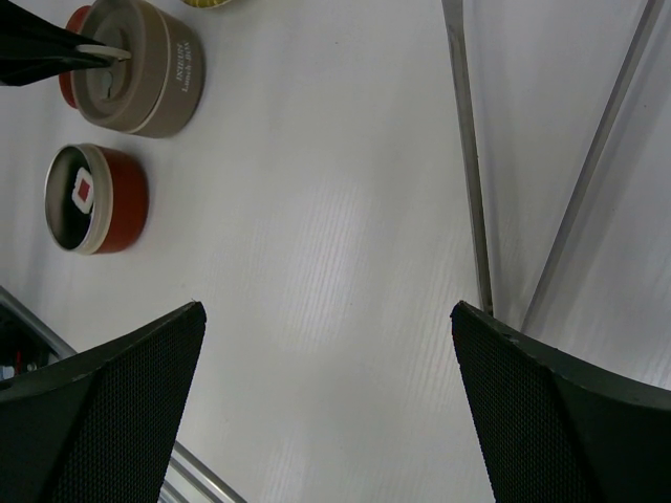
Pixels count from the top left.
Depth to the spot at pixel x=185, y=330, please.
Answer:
12.9 cm
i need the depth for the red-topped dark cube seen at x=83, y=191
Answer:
44.1 cm
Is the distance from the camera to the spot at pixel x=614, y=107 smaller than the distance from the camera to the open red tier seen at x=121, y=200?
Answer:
yes
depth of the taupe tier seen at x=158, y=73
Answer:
36.2 cm
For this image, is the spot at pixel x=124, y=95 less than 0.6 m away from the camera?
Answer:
yes
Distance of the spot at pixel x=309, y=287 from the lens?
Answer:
31.5 cm
